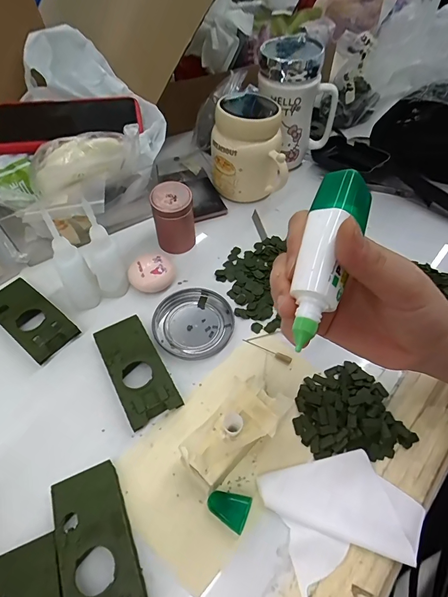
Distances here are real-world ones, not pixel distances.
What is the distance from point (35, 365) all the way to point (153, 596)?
8.17 inches

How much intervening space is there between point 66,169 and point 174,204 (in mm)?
110

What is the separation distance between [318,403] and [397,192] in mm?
328

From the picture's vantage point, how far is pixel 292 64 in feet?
1.313

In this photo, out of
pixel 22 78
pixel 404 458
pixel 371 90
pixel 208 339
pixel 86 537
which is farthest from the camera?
pixel 371 90

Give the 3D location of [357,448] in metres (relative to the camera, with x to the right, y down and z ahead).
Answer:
(0.108, 0.122, 0.289)

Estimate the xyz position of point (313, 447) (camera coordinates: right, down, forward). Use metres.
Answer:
(0.073, 0.122, 0.291)

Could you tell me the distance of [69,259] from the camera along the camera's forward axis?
12.80 inches

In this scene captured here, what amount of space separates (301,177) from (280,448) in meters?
0.381

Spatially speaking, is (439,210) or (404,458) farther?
(439,210)

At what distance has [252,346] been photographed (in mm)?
345

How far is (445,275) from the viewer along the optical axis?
1.282ft

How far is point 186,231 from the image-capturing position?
39.8 cm

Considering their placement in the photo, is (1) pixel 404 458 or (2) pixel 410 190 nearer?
(1) pixel 404 458

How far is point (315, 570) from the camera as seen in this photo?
0.802 feet

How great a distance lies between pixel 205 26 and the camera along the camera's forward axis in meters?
0.482

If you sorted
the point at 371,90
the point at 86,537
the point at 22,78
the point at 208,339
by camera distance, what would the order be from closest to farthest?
the point at 86,537, the point at 208,339, the point at 22,78, the point at 371,90

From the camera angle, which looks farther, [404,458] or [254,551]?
[404,458]

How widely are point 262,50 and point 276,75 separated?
0.036m

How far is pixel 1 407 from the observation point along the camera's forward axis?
311 millimetres

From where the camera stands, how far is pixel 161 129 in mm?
417

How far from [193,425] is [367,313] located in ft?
0.572

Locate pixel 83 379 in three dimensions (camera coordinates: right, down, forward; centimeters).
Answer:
(-12.6, 7.3, 32.0)
